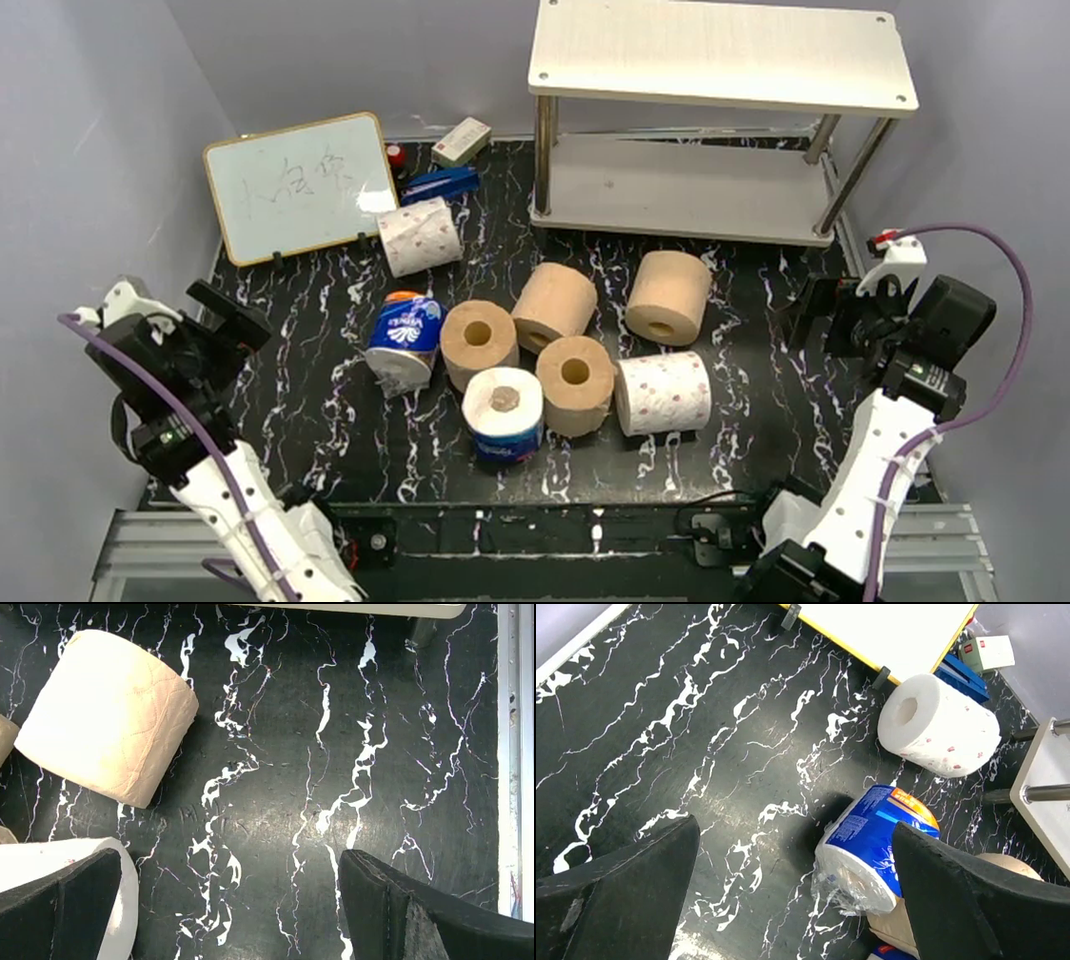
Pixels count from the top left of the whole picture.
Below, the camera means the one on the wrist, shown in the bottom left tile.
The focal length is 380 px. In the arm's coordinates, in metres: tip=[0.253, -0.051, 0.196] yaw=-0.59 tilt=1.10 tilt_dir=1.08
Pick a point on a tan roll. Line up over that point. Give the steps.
Tan roll: at (106, 714)
Spot straight below the gripper: (276, 876)
Error right in the picture ≈ -0.111 m
Error up in the picture ≈ 0.112 m
Picture right, in the arm's axes = (cos(yaw), sin(yaw)) = (cos(-0.59), sin(-0.59)) = (0.831, -0.556)
Picture up, in the arm's axes = (-sin(yaw), cos(yaw)) = (0.556, 0.831)
Move = error right * picture right + error up * picture up = -0.111 * (0.831, -0.556) + 0.112 * (0.556, 0.831) = (-0.030, 0.155) m
New position = tip + move = (0.253, -0.051) + (-0.030, 0.155) = (0.223, 0.104) m
Length of the move = sqrt((-0.030)^2 + 0.155^2) = 0.158 m
Lined up already (within 0.02 m)? 0.158 >= 0.02, so no
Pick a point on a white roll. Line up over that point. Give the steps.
White roll: at (123, 914)
Spot straight below the gripper: (276, 876)
Error right in the picture ≈ -0.128 m
Error up in the picture ≈ -0.033 m
Picture right, in the arm's axes = (cos(yaw), sin(yaw)) = (cos(-0.59), sin(-0.59)) = (0.831, -0.556)
Picture up, in the arm's axes = (-sin(yaw), cos(yaw)) = (0.556, 0.831)
Move = error right * picture right + error up * picture up = -0.128 * (0.831, -0.556) + (-0.033) * (0.556, 0.831) = (-0.125, 0.044) m
New position = tip + move = (0.253, -0.051) + (-0.125, 0.044) = (0.128, -0.007) m
Length of the move = sqrt((-0.125)^2 + 0.044^2) = 0.133 m
Lined up already (within 0.02 m)? 0.133 >= 0.02, so no
